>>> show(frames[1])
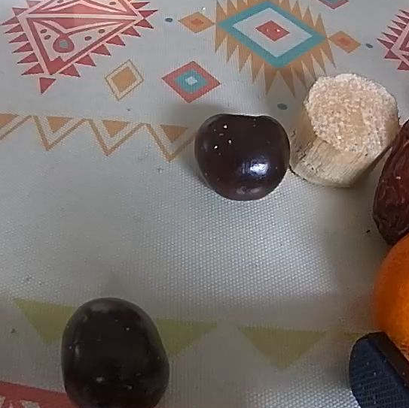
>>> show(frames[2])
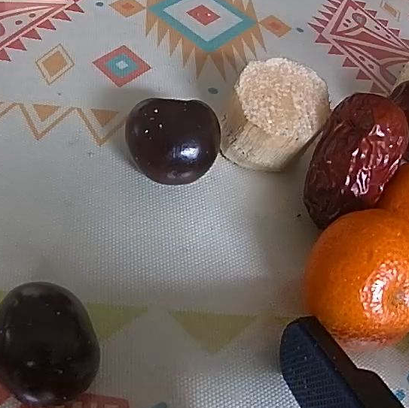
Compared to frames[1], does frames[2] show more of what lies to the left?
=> no
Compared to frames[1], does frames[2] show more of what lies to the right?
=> yes
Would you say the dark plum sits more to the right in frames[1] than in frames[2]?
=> yes
